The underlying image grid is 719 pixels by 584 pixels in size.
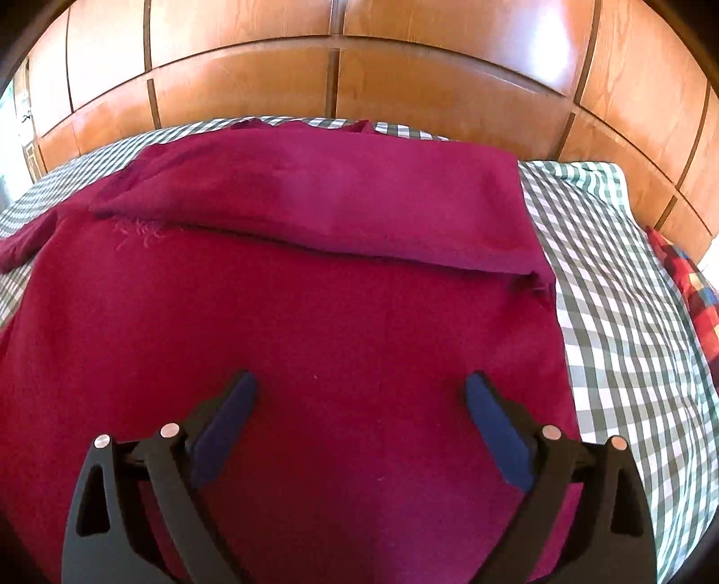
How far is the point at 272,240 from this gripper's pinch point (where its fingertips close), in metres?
0.081

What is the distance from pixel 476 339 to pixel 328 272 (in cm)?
7.5

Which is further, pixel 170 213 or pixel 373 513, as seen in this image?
pixel 170 213

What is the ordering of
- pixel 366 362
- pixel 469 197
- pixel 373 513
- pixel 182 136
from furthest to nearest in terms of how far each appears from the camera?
pixel 182 136
pixel 469 197
pixel 366 362
pixel 373 513

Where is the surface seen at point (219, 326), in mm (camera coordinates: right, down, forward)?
(-59, 12, 109)

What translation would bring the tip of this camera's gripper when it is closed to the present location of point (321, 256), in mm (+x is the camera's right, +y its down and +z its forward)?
(-17, -57, 3)

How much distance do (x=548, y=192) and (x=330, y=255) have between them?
325 millimetres

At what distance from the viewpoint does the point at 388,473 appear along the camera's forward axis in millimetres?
81

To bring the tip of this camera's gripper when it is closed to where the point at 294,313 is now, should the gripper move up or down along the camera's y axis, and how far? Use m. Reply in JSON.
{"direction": "up", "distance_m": 0.030}

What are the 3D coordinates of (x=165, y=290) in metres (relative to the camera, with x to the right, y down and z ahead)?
(-0.098, -0.004, 0.116)

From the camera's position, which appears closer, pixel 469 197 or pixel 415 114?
pixel 469 197

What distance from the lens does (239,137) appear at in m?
0.165

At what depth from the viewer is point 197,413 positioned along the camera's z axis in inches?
2.75

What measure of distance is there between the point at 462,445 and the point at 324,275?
95mm

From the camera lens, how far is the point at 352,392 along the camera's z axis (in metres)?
0.099

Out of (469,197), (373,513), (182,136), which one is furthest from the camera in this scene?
(182,136)

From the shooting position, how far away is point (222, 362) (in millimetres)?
100

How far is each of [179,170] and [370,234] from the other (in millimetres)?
151

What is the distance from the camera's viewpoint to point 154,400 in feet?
0.282

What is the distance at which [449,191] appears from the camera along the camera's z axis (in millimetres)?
156

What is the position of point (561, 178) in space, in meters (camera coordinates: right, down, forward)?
(0.366, -0.215, 0.345)

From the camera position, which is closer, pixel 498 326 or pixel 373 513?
pixel 373 513

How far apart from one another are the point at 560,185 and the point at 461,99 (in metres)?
0.199

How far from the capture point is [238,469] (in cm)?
7.7

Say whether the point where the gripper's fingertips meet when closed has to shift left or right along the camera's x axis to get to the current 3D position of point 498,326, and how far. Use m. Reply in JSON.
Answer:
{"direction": "right", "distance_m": 0.068}

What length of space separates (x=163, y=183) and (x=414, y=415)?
208 mm

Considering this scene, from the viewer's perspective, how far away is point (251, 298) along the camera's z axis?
117 millimetres
